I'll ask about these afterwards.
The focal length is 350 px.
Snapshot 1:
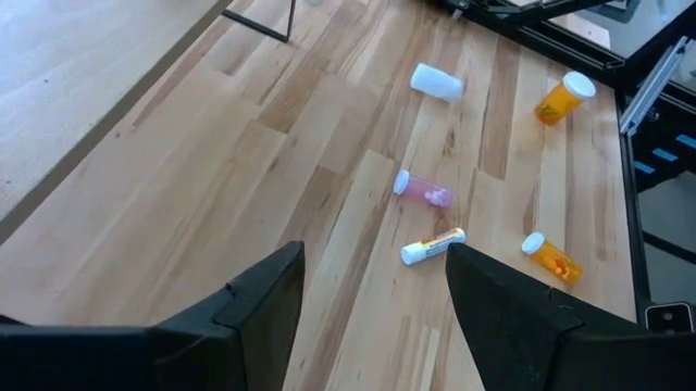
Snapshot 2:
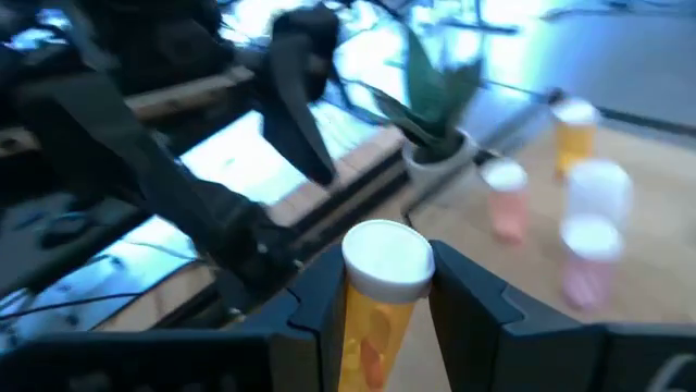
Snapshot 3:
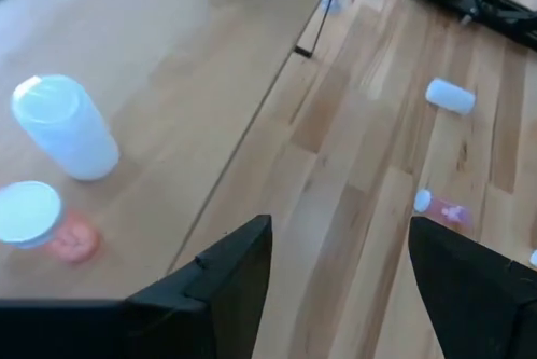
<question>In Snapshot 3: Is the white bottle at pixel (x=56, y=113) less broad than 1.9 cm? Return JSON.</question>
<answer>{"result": false}</answer>
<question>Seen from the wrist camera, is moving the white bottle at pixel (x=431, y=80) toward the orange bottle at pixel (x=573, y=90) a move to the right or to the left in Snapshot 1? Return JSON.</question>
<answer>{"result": "right"}</answer>
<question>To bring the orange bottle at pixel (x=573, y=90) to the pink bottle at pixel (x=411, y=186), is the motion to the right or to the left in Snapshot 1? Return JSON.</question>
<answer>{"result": "left"}</answer>
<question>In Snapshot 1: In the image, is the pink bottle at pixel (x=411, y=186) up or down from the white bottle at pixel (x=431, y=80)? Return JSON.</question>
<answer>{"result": "down"}</answer>
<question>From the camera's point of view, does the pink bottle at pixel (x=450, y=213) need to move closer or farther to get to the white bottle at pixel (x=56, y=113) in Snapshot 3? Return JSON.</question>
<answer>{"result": "closer"}</answer>
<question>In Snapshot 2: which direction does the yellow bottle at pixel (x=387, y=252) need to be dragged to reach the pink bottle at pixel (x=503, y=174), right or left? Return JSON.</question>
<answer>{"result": "right"}</answer>
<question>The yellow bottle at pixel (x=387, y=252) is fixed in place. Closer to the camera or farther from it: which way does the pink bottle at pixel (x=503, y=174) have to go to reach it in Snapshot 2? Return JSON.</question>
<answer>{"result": "closer"}</answer>
